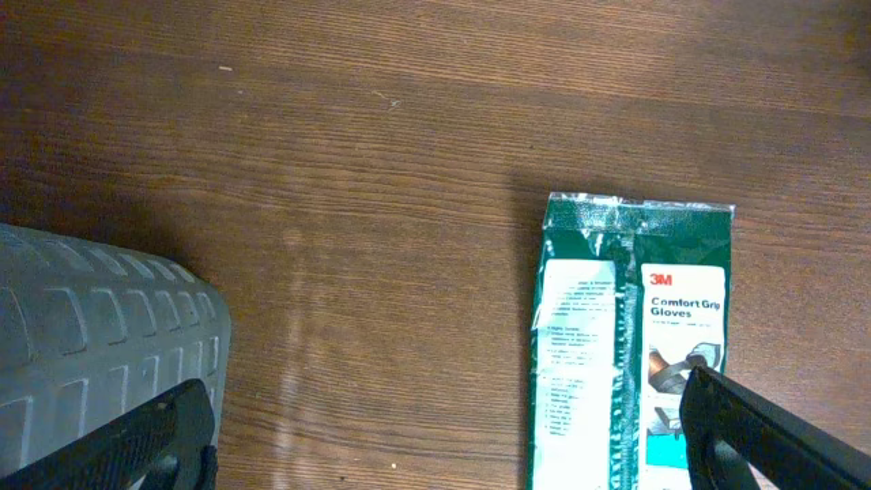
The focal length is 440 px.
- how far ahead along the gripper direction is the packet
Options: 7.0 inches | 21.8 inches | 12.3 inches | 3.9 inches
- 7.0 inches
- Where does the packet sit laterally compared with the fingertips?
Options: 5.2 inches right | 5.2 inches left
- 5.2 inches right
